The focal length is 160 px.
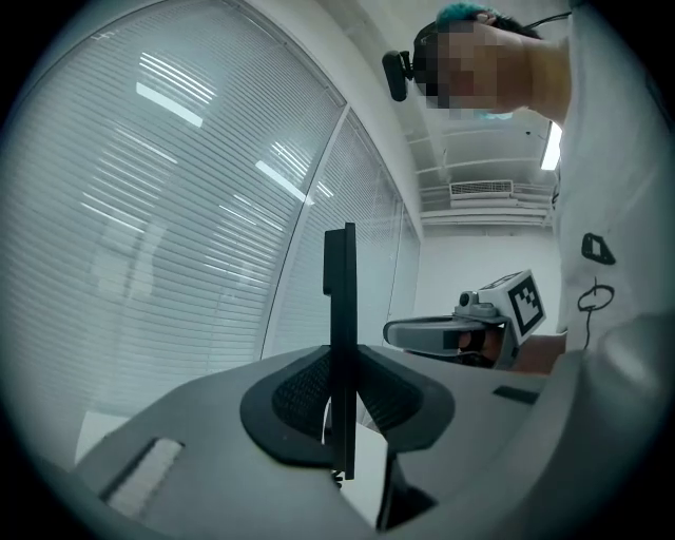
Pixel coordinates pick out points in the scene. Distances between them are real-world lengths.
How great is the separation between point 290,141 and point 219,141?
27.2 centimetres

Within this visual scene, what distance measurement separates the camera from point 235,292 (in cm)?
40.6

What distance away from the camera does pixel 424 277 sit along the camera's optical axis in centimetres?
216.1

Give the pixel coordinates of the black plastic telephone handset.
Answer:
[341,315]

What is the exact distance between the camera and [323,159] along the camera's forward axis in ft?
1.997

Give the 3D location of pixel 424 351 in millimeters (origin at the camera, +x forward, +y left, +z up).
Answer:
(143, -90, -87)

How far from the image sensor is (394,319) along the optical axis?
4.582 feet

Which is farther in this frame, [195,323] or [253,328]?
[253,328]

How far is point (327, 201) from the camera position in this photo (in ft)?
2.239

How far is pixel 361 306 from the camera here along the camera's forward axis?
928mm

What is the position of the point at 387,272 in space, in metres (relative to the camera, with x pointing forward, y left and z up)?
(1.212, -0.386, -0.030)

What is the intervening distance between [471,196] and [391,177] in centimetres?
131.9

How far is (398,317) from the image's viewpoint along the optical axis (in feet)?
4.836

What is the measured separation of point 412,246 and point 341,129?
154.5 cm

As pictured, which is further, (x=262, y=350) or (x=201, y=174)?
(x=262, y=350)

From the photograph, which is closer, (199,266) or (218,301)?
(199,266)

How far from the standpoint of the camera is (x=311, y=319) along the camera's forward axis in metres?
0.641

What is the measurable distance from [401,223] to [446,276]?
48.75 inches
